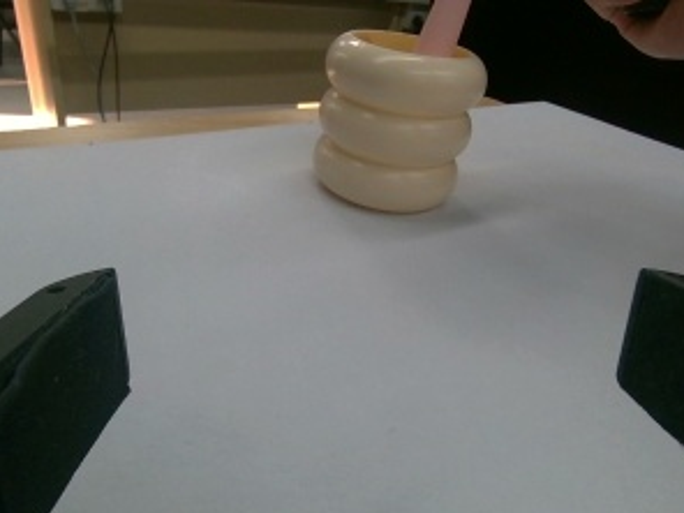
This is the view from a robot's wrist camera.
the cup seen at column 400, row 123 est. width: 3.9 in
camera-to-pink handle seen at column 442, row 24 distance: 11.9 in
distance from the cup seen at column 400, row 123 to the pink handle seen at column 442, row 24: 2.7 in
